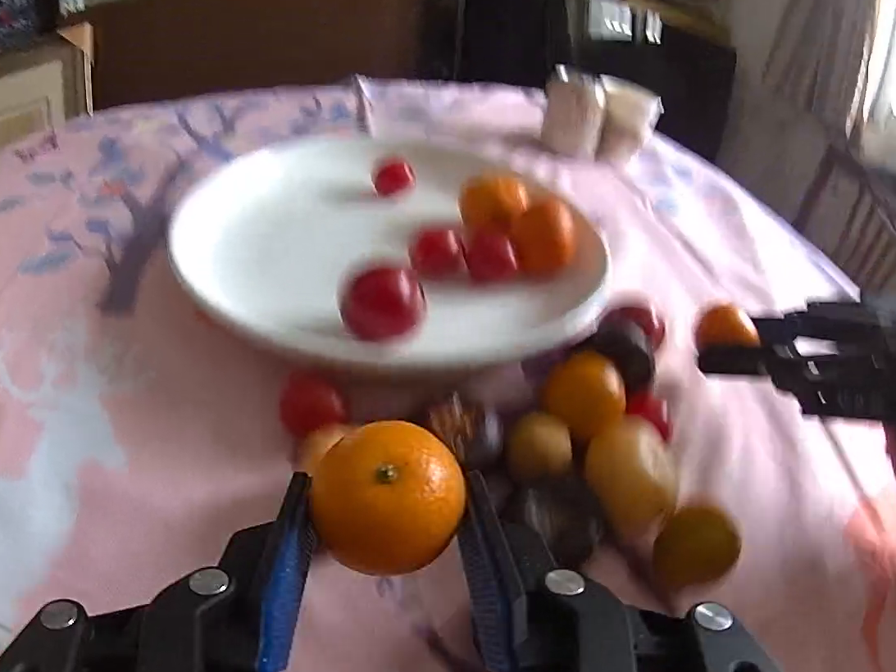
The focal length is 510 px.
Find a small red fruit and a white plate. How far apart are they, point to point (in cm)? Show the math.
Small red fruit: pixel (384, 302), depth ≈ 21.5 cm
White plate: pixel (266, 243), depth ≈ 29.8 cm
Difference across the image ≈ 8.7 cm
Depth difference = 29.8 − 21.5 = 8.3 cm
Straight-line distance = √(difference across the image² + depth difference²) = √(8.7² + 8.3²) = 12.0 cm
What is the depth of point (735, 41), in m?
1.09
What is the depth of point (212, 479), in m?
0.19
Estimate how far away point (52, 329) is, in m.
0.24
